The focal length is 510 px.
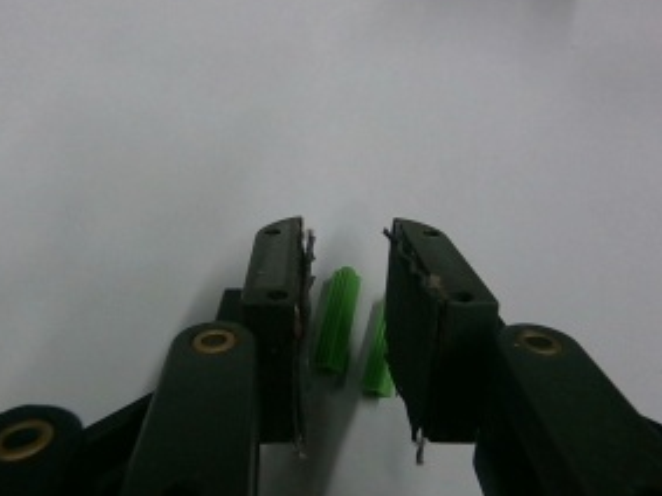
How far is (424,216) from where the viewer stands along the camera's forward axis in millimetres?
141

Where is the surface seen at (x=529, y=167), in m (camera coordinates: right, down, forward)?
(0.059, -0.024, 0.156)

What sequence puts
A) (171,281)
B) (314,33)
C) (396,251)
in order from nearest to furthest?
(396,251)
(171,281)
(314,33)

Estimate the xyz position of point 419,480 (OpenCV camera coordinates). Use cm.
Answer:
(1.9, 5.0, 11.1)

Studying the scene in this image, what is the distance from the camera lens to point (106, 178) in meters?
0.125

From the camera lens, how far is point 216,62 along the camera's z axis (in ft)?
0.487

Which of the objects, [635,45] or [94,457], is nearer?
[94,457]

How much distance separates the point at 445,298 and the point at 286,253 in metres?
0.029

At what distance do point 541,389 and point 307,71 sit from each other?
120mm

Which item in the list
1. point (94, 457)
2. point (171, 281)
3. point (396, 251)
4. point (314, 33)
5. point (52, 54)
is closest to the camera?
point (94, 457)

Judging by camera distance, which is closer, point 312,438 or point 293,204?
point 312,438

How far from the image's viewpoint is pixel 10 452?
5.4cm

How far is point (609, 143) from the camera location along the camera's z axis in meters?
0.167

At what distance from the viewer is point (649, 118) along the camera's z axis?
17.6 cm

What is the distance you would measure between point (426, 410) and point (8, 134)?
0.396 feet

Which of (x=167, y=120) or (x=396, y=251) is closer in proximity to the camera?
(x=396, y=251)

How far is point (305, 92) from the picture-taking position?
15.1cm

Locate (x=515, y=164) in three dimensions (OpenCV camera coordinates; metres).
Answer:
(0.055, -0.025, 0.155)

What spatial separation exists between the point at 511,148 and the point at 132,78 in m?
0.114

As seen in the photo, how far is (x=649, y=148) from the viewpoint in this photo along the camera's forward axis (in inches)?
6.70

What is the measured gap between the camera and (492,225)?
5.67 inches

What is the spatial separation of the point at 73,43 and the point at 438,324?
13.1 cm

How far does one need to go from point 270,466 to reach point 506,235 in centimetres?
8.7
